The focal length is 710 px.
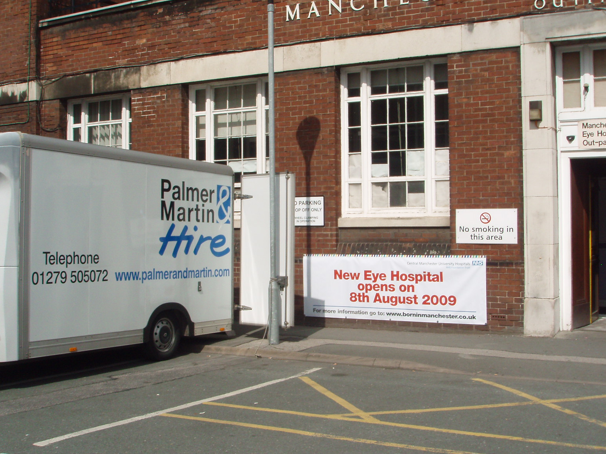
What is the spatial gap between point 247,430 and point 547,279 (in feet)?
21.5

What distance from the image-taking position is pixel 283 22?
13072 mm

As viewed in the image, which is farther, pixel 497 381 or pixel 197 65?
pixel 197 65

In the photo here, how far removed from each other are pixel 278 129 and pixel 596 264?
6234mm

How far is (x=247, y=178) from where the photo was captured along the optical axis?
11.4 m

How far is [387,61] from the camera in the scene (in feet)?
40.5

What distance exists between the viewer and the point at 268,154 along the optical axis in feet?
41.1

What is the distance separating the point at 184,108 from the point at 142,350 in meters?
5.64

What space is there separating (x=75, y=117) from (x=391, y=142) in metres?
7.45

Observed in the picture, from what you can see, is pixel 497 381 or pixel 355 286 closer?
pixel 497 381

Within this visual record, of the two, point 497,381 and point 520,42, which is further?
point 520,42

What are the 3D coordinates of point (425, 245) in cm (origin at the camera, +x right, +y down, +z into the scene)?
(205, 30, 1199)

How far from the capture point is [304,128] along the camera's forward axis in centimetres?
1293

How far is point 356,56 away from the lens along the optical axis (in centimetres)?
1246

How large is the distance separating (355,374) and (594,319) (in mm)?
5838

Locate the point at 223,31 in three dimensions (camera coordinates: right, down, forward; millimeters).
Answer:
(-1535, -3794, 13620)

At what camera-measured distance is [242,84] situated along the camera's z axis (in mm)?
13948

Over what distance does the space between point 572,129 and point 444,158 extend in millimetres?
2059

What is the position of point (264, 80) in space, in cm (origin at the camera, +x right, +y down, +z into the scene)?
(-74, -282, 1361)

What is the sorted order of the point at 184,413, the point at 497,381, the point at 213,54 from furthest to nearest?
1. the point at 213,54
2. the point at 497,381
3. the point at 184,413

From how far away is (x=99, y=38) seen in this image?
49.1 feet

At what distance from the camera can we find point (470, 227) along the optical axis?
38.1 feet

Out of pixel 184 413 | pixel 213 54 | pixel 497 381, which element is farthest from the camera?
pixel 213 54
